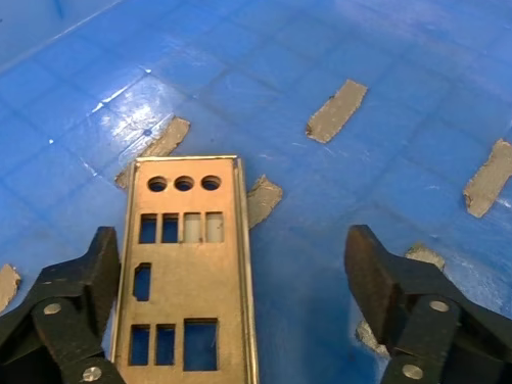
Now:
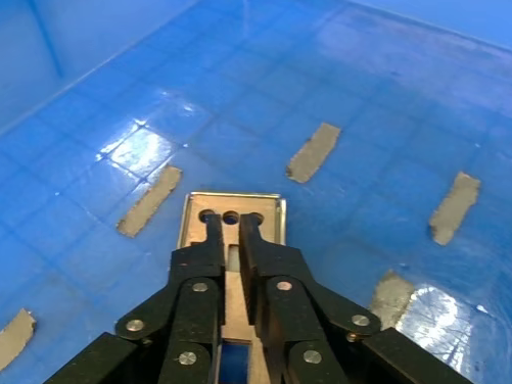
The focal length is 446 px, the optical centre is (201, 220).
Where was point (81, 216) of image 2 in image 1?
[76, 167]
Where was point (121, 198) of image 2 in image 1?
[121, 150]
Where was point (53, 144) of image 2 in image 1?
[50, 89]
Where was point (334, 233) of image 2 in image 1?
[357, 198]
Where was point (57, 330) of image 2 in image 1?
hidden
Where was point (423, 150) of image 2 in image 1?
[458, 114]
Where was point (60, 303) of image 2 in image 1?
[49, 260]
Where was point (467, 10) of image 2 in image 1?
out of view
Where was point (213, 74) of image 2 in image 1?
[228, 23]
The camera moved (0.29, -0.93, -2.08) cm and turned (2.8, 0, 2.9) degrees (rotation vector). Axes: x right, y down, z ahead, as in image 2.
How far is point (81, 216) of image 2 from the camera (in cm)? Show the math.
In image 1: (76, 167)
Lens distortion: small
With the camera's turn undone = (76, 167) rotated by (-2.8, 0, -2.9) degrees = (75, 195)
Shift in y = 195 - 216 = -21 px
Pixels from centre = 195 - 220 = -25 px
Depth = (focal length * move down - pixels from centre * move ahead) / shift = (446 * (-0.93) - (-25) * (-2.08)) / (-21) = (-414.78 - 52) / (-21) = -466.78 / (-21) = 22.2 cm
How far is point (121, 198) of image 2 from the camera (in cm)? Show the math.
In image 1: (121, 150)
Lens distortion: small
With the camera's turn undone = (121, 150) rotated by (-2.8, 0, -2.9) degrees = (119, 176)
Shift in y = 176 - 198 = -22 px
Pixels from centre = 176 - 220 = -44 px
Depth = (focal length * move down - pixels from centre * move ahead) / shift = (446 * (-0.93) - (-44) * (-2.08)) / (-22) = (-414.78 - 91.52) / (-22) = -506.3 / (-22) = 23.0 cm
